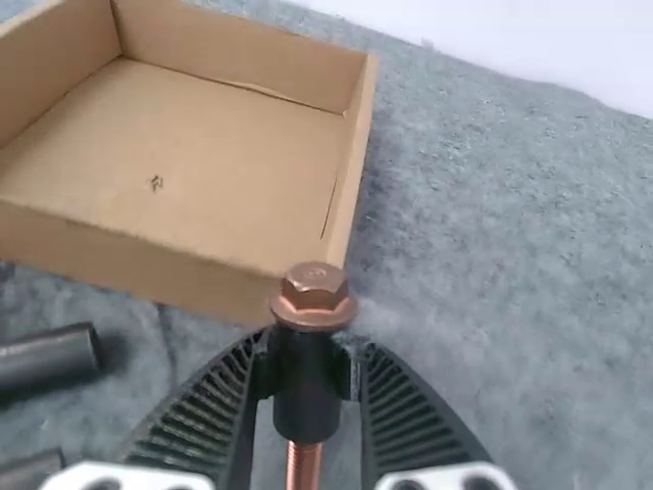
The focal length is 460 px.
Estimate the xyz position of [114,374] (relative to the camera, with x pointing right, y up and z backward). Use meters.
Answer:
(-0.072, -0.042, -0.150)

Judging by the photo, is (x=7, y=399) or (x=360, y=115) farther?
(x=360, y=115)

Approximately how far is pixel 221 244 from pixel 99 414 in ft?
0.249

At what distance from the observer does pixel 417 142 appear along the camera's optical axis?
0.272m

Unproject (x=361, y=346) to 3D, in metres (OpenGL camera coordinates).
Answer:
(0.006, -0.025, -0.115)

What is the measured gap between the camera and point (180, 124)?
236mm

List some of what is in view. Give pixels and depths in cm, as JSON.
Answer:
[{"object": "black sleeve", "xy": [307, 399], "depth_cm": 11.5}, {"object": "cardboard box", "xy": [205, 260], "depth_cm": 14.7}, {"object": "copper bolt", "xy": [313, 296], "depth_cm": 11.1}]

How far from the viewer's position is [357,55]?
0.817 feet

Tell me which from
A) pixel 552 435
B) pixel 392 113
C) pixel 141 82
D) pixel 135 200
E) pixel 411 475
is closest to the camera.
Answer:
pixel 411 475

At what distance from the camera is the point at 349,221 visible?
15.8 centimetres

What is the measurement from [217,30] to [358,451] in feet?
0.735

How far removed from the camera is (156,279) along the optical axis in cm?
15.9

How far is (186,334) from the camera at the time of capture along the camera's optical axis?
164mm

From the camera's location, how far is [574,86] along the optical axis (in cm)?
36.4

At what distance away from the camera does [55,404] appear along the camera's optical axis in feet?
0.462

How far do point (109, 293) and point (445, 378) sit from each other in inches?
5.04

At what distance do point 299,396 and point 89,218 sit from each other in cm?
8.6

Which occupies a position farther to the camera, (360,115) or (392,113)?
(392,113)
